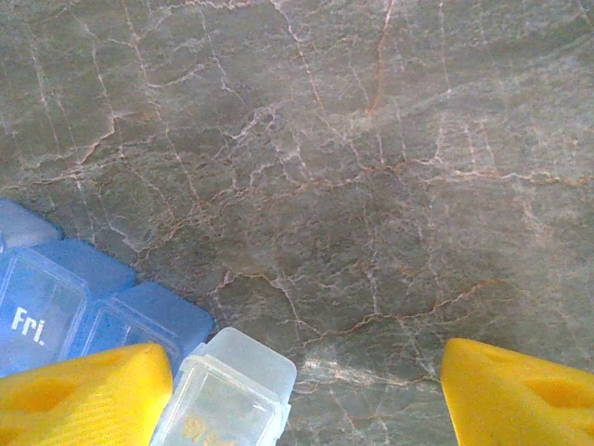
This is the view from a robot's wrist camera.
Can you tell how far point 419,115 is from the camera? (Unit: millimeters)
93
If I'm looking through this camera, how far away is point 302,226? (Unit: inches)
4.1
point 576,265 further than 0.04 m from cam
yes
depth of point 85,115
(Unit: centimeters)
11.2
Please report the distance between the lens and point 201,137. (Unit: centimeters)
10.5
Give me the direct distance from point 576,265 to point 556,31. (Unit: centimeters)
5.7
